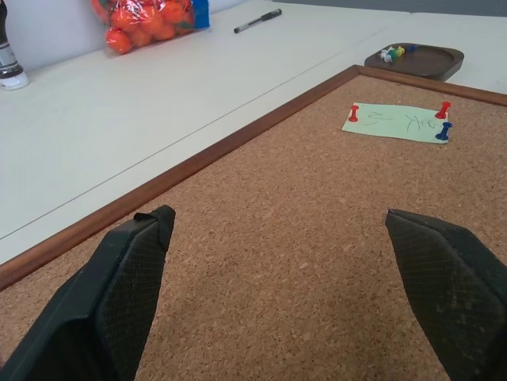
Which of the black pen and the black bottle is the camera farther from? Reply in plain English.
Farther: the black pen
